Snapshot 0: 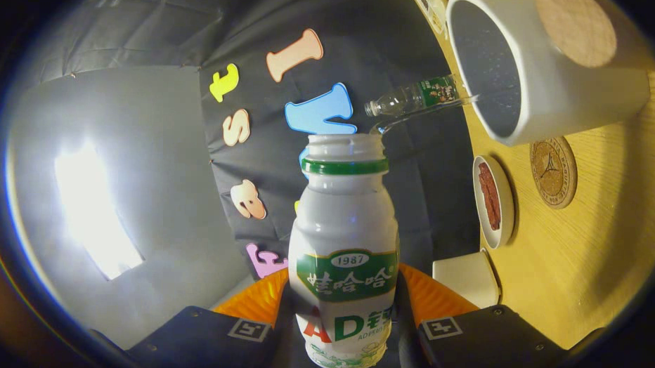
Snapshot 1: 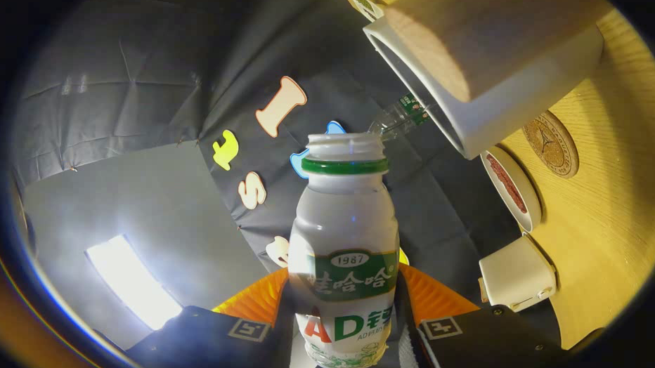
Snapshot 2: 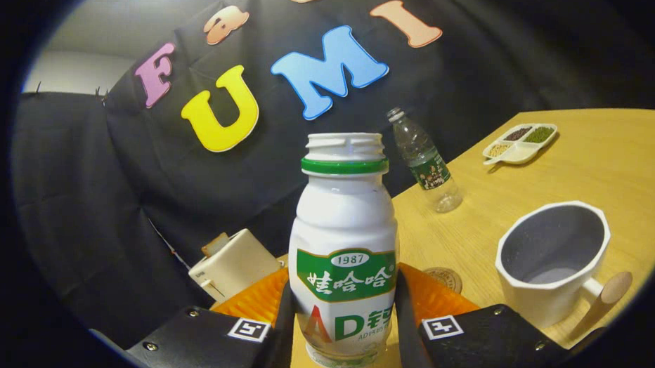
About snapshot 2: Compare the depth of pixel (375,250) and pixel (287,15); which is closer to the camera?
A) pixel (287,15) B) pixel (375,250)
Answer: B) pixel (375,250)
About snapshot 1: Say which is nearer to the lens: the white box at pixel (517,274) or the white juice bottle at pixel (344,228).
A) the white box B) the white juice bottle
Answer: B) the white juice bottle
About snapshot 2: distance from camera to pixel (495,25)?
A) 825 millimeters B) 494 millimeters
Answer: B) 494 millimeters
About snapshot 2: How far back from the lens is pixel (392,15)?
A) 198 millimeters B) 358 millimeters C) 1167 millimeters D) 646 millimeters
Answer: D) 646 millimeters
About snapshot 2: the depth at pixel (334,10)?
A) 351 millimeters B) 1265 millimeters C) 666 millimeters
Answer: C) 666 millimeters
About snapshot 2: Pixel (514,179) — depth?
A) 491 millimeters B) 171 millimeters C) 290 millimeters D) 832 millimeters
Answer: C) 290 millimeters
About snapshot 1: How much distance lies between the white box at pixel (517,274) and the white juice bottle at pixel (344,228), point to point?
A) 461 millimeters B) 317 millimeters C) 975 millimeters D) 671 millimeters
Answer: A) 461 millimeters
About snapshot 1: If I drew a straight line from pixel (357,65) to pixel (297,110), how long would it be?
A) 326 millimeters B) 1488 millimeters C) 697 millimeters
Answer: A) 326 millimeters
